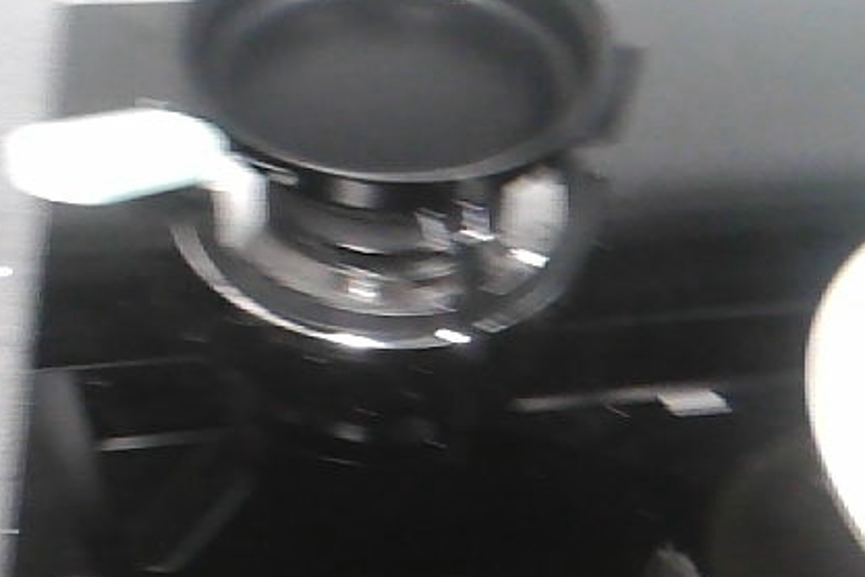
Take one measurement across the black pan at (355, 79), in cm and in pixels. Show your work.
Real size ≈ 15.1 cm
Edges: (196, 80), (617, 80)
Apparent size = 617 - 196 = 421 px
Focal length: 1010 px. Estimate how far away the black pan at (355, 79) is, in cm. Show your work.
Depth = focal length * real size / apparent size = 1010 * 15.1 / 421 = 36.2 cm
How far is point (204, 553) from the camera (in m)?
0.339
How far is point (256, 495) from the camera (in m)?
0.353
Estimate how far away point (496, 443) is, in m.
0.372
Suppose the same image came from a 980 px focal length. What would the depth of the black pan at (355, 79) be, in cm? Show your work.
Depth = focal length * real size / apparent size = 980 * 15.1 / 421 = 35.1 cm
